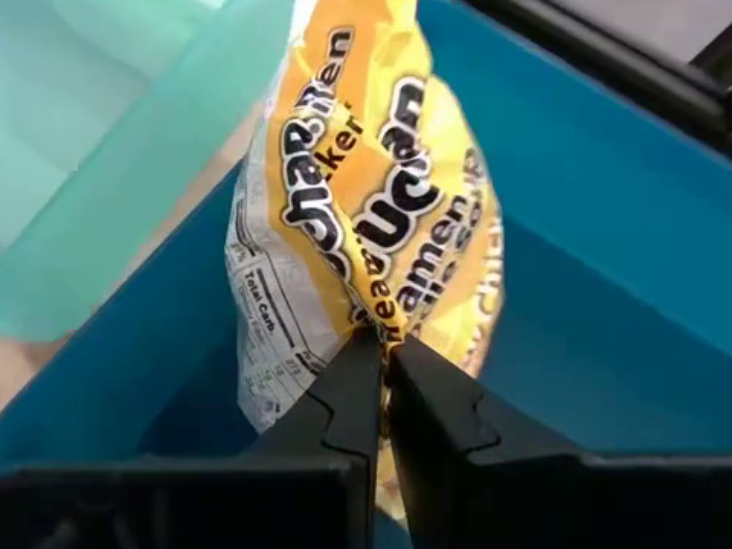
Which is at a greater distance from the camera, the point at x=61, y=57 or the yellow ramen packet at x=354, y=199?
the point at x=61, y=57
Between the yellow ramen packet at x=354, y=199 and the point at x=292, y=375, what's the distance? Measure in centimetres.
roughly 4.0 cm
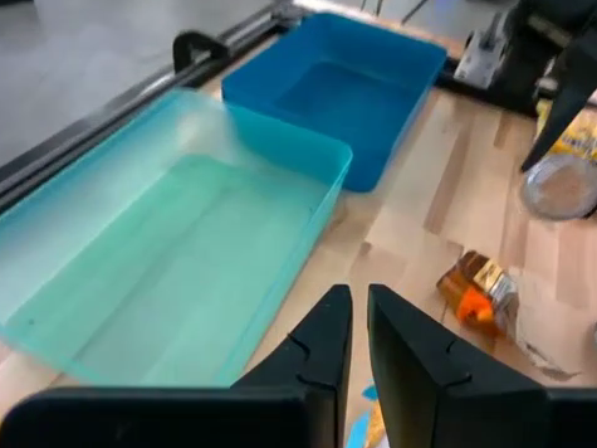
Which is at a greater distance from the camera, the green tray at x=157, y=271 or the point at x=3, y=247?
the green tray at x=157, y=271
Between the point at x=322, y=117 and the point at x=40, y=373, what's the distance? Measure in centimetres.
roughly 38.2 cm
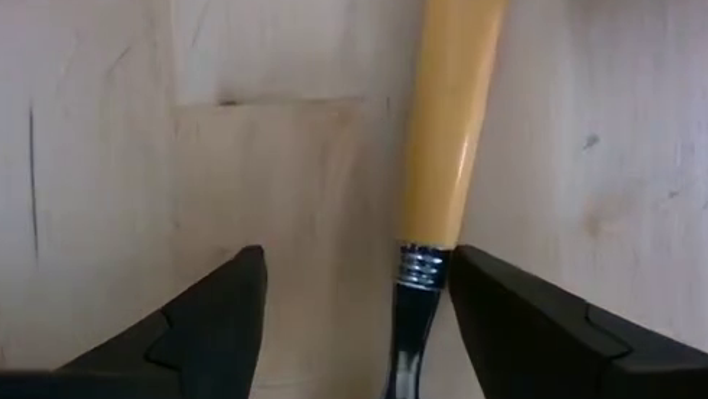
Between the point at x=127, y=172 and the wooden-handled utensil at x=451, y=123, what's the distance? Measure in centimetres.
roughly 6.8 cm
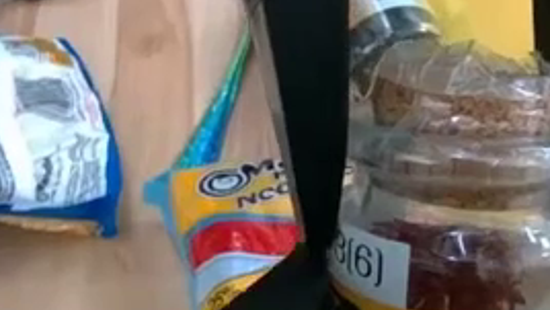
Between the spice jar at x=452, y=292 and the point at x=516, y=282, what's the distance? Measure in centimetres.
roughly 0.8 cm
